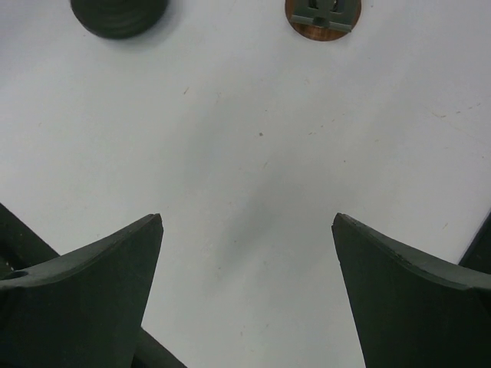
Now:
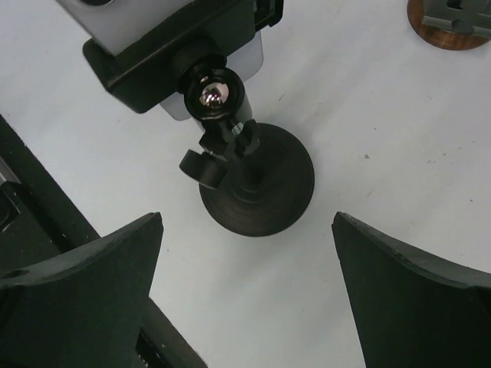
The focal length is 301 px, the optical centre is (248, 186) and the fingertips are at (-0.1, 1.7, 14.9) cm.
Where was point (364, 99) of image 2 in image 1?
[256, 86]
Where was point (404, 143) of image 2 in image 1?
[290, 120]
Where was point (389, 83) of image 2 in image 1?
[275, 71]
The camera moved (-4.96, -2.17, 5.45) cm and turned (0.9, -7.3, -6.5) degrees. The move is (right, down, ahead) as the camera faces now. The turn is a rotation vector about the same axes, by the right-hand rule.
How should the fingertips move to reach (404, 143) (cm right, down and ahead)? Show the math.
Match in image 1: (290, 120)
Lens distortion: small
Corrected for the turn = (290, 120) rotated by (-0.9, 7.3, 6.5) degrees = (337, 131)
Shift in x = 337 - 404 = -67 px
Pixels from centre = 337 - 248 = 89 px
Depth = (focal length × move right - pixels from centre × move ahead) / shift = (301 × (-4.96) - 89 × 5.45) / (-67) = (-1492.96 - 485.05) / (-67) = -1978.01 / (-67) = 29.5 cm
Right of the camera ≈ 15.4 cm
Down from the camera ≈ -4.2 cm
From the fingertips = (right, down, depth) - fingertips = (15.4, -4.2, 29.5) - (-0.1, 1.7, 14.9) = (15.5, -5.9, 14.6) cm
If I closed now, would that point be between the fingertips? no
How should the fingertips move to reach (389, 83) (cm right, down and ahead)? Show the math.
Match in image 1: (275, 71)
Lens distortion: small
Corrected for the turn = (275, 71) rotated by (-0.9, 7.3, 6.5) degrees = (327, 80)
Shift in x = 327 - 389 = -62 px
Pixels from centre = 327 - 248 = 79 px
Depth = (focal length × move right - pixels from centre × move ahead) / shift = (301 × (-4.96) - 79 × 5.45) / (-62) = (-1492.96 - 430.55) / (-62) = -1923.51 / (-62) = 31.0 cm
Right of the camera = (x - centre x) × depth / focal length = (389 - 248) × 31.0 / 301 = 14.5 cm
Down from the camera = (y - centre y) × depth / focal length = (83 - 186) × 31.0 / 301 = -10.6 cm
From the fingertips = (right, down, depth) - fingertips = (14.5, -10.6, 31.0) - (-0.1, 1.7, 14.9) = (14.6, -12.3, 16.1) cm
If I closed now, would that point be between the fingertips? no
